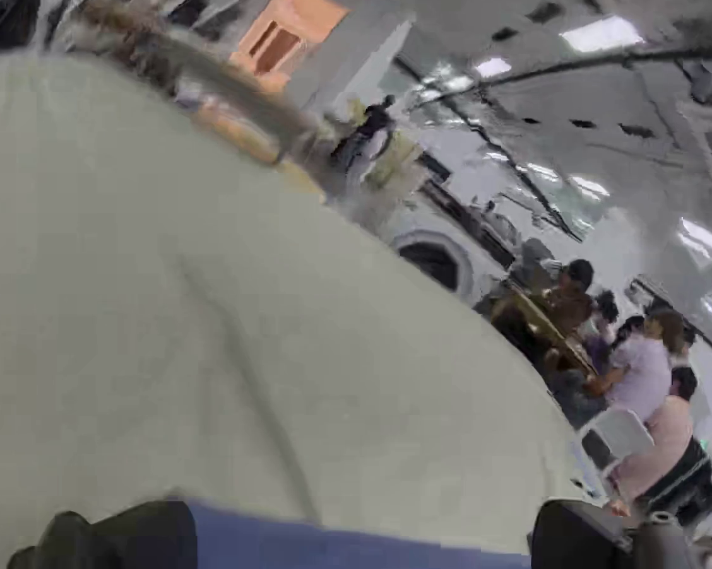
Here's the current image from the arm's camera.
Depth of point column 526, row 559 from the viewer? 31.0 centimetres
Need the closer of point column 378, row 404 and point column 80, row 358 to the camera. Point column 80, row 358
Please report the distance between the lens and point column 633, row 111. 542.9 centimetres
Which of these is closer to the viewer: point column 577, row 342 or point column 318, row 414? Point column 318, row 414
